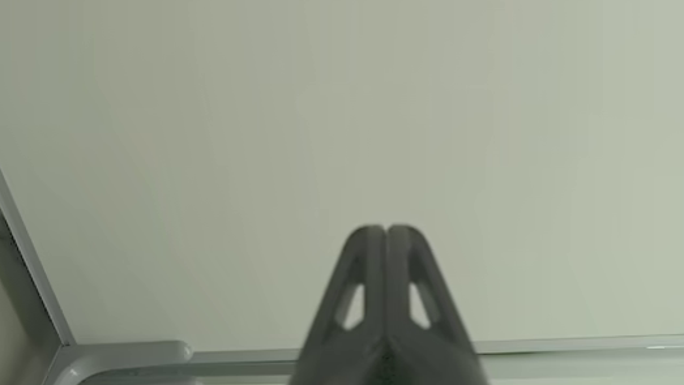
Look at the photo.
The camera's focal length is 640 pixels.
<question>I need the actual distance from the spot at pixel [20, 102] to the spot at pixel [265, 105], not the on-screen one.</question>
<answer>27.5 centimetres</answer>
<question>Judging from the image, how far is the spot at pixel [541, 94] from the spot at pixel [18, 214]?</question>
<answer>65.5 centimetres</answer>
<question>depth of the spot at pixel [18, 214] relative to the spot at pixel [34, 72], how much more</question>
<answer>11.1 centimetres</answer>
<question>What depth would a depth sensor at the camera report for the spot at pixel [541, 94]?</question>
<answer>69.5 centimetres</answer>
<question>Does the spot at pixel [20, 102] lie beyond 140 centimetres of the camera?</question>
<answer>No</answer>
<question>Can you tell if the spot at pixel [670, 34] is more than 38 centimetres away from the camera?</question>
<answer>Yes</answer>
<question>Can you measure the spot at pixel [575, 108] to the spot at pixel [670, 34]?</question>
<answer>12.4 centimetres</answer>
